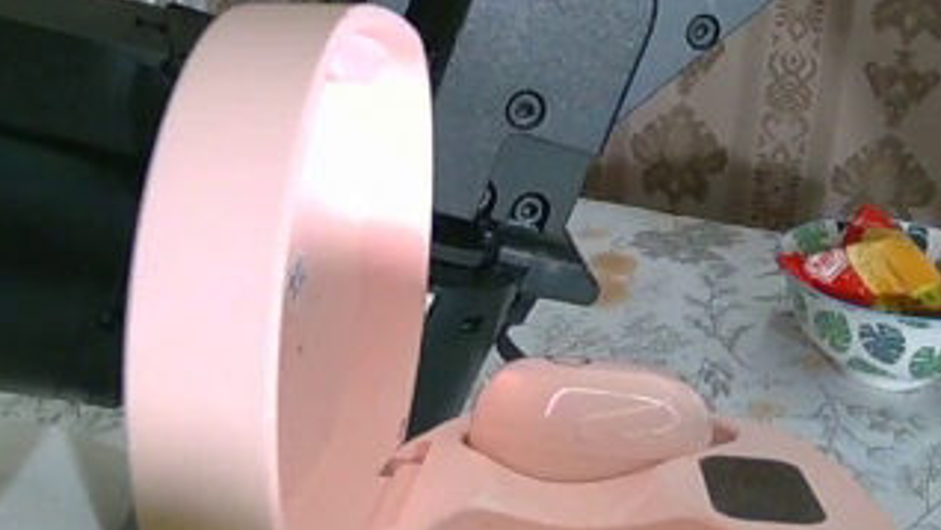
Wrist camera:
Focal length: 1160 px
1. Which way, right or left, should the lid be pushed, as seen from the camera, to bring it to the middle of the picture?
right
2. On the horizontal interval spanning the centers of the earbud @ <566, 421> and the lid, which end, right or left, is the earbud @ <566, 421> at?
right
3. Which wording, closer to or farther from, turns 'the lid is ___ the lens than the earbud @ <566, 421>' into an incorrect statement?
farther from
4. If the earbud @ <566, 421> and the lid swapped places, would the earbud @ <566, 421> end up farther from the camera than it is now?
no
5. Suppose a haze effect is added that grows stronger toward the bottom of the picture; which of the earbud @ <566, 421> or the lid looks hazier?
the earbud
